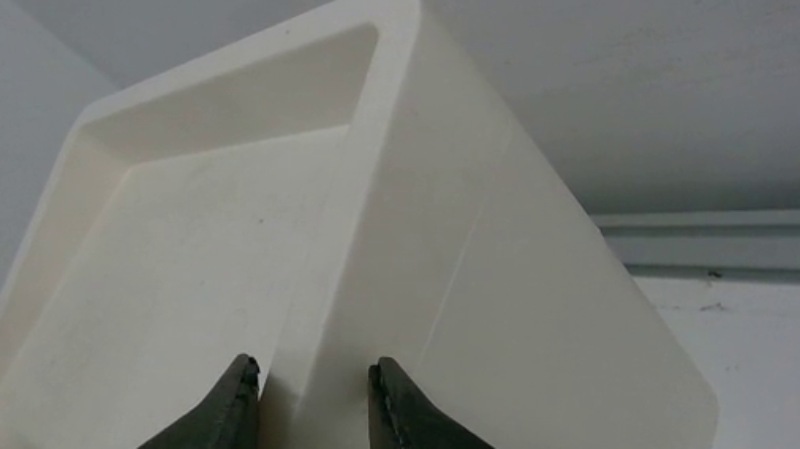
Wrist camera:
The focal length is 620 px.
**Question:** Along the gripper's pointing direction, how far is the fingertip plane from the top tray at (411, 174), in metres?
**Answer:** Approx. 0.027 m.

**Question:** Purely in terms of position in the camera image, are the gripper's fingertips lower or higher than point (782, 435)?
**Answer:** Higher.

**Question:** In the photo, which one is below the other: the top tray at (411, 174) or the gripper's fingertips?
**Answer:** The gripper's fingertips.

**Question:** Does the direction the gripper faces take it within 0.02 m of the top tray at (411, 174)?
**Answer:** No.

